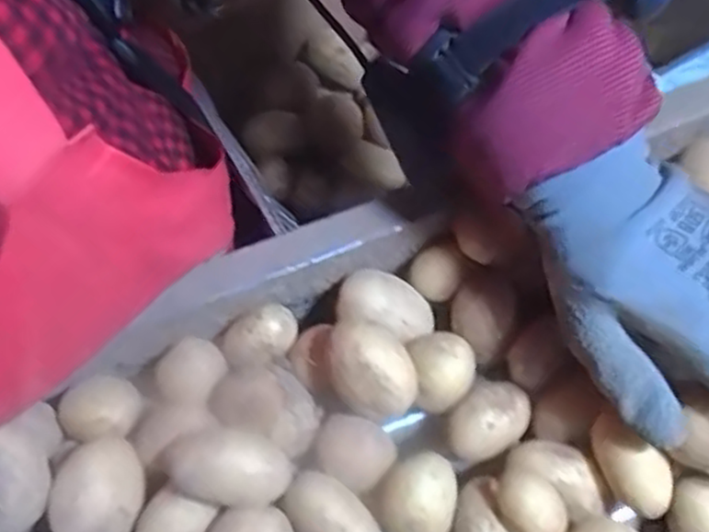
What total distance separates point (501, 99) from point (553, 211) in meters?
0.06

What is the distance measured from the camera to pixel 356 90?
0.66 m

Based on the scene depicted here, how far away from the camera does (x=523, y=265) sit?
0.41 m

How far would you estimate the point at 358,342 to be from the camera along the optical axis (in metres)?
0.38

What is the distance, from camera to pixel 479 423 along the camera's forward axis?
0.39m

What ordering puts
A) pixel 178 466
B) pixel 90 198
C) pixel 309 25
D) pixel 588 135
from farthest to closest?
1. pixel 309 25
2. pixel 178 466
3. pixel 588 135
4. pixel 90 198

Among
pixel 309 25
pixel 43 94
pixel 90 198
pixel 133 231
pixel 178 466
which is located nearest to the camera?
pixel 43 94

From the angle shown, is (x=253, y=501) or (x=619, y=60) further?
(x=253, y=501)

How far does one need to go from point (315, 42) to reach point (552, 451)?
0.41 meters

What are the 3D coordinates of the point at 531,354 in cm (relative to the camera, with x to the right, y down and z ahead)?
(9.7, 4.9, 40.6)

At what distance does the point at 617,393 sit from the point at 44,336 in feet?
0.81

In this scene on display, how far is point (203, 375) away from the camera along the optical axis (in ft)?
1.34

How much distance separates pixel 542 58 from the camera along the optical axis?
1.059 ft

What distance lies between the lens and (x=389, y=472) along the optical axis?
0.38 m

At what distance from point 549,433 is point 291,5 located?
0.43 metres

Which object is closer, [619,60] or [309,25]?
[619,60]

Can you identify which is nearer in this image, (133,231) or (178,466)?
(133,231)

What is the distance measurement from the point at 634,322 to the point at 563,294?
3.4cm

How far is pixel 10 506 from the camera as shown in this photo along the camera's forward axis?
0.36 meters

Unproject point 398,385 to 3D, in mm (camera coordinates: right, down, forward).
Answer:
(23, 61, 378)

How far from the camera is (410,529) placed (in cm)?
37.0

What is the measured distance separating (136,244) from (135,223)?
0.57 inches

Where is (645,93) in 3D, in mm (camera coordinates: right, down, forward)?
(131, -78, 335)
